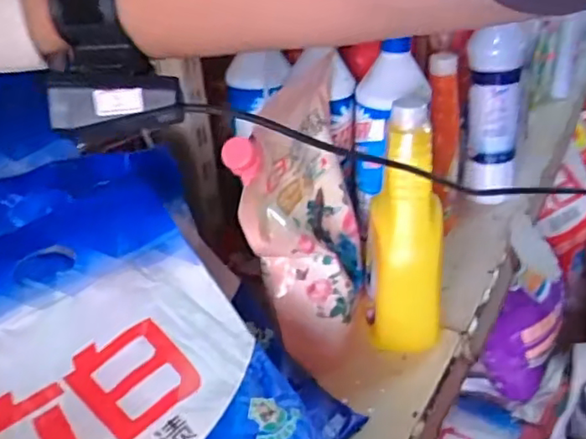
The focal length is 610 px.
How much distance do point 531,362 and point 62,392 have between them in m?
0.825

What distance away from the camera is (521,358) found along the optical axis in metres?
0.978

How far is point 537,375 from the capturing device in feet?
3.264

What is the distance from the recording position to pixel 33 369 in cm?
36.5

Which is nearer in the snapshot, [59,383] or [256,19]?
[256,19]

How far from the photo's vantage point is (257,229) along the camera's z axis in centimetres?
47.6

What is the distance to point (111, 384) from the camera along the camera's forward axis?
1.212 ft

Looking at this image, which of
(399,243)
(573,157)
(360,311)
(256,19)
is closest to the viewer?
(256,19)

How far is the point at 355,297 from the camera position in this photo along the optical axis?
55.8 centimetres

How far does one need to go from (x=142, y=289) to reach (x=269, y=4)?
0.215 metres

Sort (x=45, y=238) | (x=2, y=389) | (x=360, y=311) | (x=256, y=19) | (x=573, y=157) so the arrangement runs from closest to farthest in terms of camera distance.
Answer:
(x=256, y=19) < (x=2, y=389) < (x=45, y=238) < (x=360, y=311) < (x=573, y=157)

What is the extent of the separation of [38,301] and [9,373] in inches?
1.94

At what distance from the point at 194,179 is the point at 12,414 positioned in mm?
357

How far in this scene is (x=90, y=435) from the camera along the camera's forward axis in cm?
34.8

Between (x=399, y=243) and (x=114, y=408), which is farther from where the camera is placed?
(x=399, y=243)

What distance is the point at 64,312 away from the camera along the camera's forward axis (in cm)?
39.4

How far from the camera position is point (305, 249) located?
0.509 metres

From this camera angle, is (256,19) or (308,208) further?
(308,208)

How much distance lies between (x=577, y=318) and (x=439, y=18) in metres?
0.958

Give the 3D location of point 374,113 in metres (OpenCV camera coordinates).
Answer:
(0.079, -0.103, 0.582)

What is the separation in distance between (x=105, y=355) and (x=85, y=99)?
0.516 feet

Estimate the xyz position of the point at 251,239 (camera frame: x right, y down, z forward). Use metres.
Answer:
(-0.032, 0.015, 0.477)

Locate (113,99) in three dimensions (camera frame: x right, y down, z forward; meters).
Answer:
(-0.096, -0.065, 0.332)
